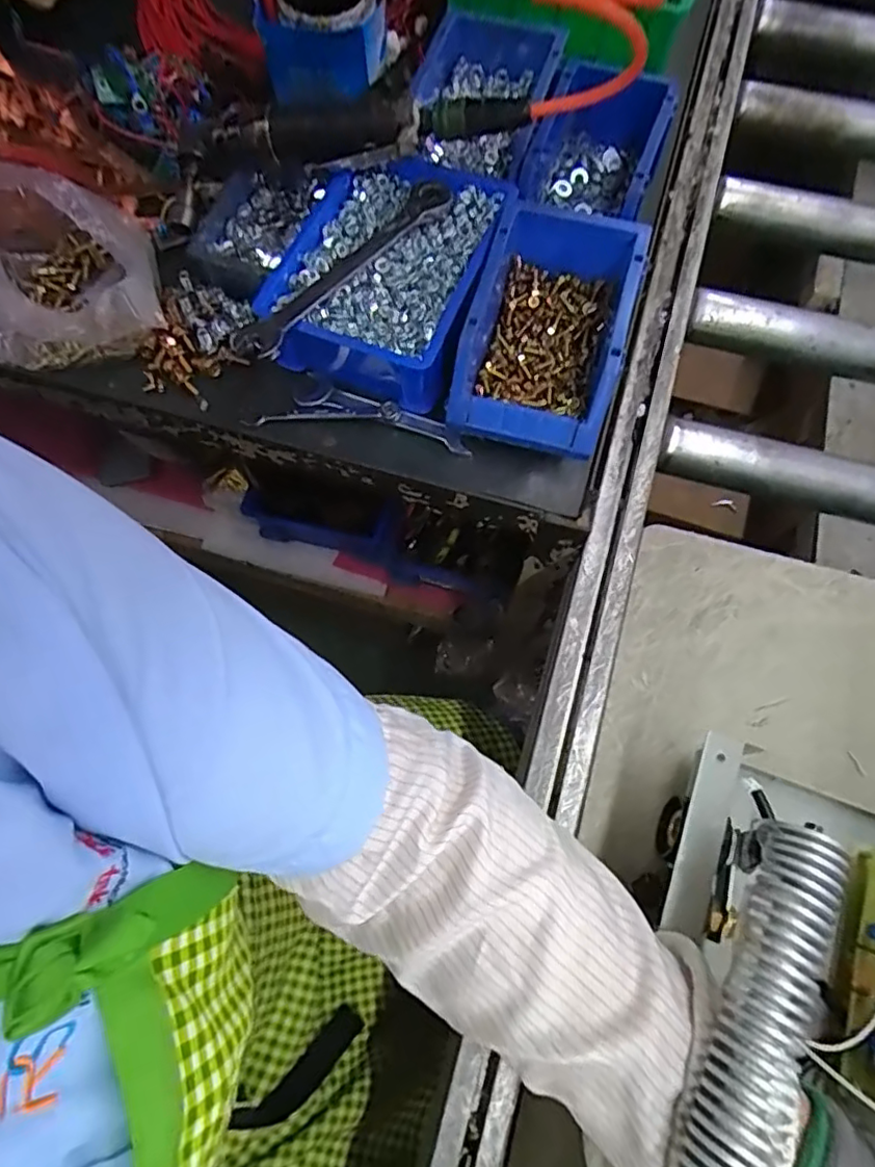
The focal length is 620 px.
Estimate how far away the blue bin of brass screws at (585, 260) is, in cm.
48.5
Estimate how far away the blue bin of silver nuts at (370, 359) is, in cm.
51.7
